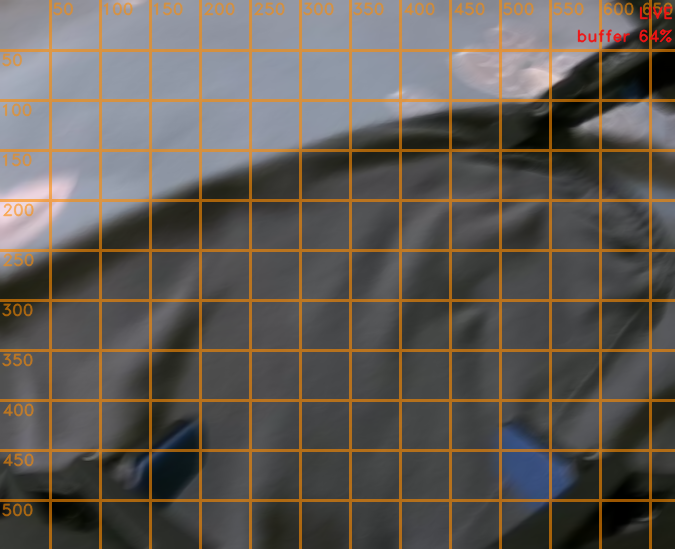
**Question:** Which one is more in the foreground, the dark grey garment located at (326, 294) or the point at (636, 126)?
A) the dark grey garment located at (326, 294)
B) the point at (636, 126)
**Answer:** A

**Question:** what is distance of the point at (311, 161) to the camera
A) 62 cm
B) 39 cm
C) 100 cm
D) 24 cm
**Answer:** D

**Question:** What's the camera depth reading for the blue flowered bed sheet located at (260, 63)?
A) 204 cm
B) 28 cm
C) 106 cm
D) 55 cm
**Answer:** B

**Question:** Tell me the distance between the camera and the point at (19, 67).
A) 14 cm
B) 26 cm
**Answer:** B

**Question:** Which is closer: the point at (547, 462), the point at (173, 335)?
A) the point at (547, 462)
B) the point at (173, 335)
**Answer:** A

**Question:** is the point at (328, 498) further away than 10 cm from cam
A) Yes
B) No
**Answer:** A

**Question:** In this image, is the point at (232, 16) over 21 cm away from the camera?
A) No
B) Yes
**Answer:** B

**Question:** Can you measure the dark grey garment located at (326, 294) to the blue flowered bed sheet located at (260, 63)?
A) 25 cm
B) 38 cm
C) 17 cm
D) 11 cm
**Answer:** C

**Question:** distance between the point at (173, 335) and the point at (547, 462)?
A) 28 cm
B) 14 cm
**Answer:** B

